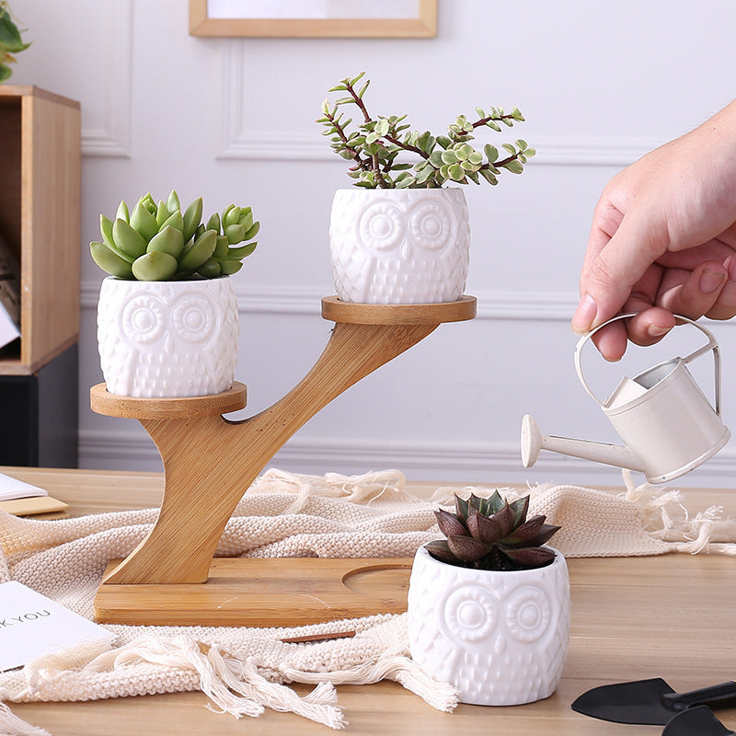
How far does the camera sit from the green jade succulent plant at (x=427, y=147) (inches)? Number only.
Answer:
30.5
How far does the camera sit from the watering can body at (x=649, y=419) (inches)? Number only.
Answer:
28.3
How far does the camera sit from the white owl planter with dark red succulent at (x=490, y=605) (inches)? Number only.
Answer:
25.7
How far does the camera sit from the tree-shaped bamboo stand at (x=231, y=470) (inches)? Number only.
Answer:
30.3
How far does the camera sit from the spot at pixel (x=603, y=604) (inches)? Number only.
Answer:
30.8
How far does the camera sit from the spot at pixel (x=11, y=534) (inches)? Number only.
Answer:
32.2
